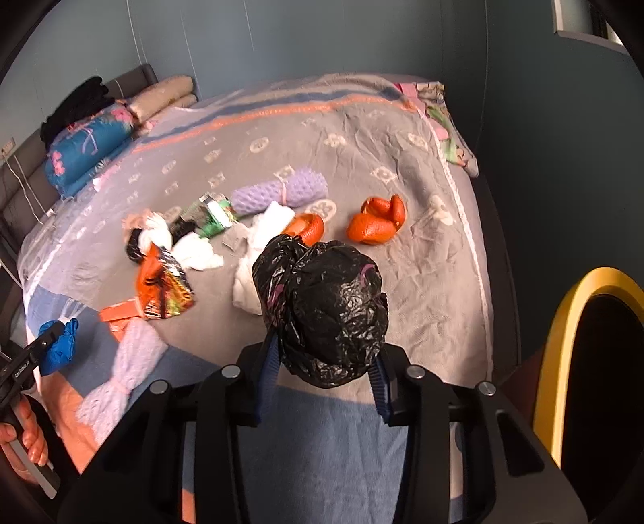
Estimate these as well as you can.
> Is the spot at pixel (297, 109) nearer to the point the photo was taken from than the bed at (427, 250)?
no
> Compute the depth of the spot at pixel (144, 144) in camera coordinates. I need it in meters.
approx. 0.731 m
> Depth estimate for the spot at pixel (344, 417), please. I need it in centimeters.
approx. 15.7 cm
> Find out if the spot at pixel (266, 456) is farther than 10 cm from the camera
yes
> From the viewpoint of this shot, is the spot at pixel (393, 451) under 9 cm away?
no
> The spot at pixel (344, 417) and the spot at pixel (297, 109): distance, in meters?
approx. 0.677 m
